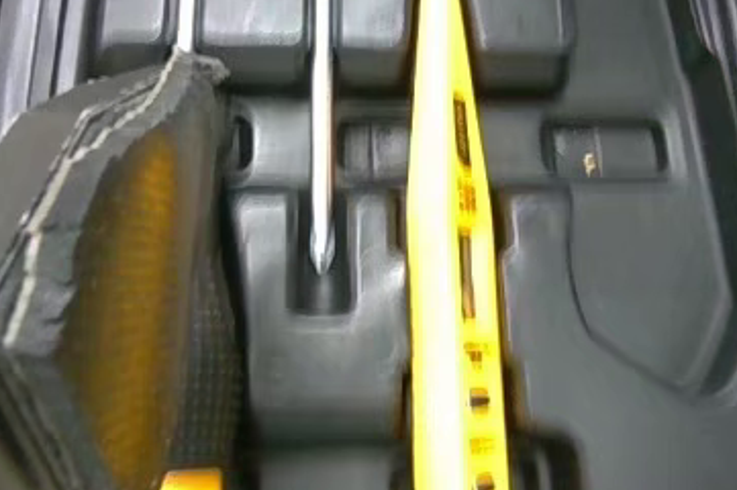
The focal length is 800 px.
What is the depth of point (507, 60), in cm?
16.9
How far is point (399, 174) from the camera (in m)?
0.162
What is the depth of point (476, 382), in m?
0.139
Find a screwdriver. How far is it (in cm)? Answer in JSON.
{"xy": [460, 415], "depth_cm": 13.3}
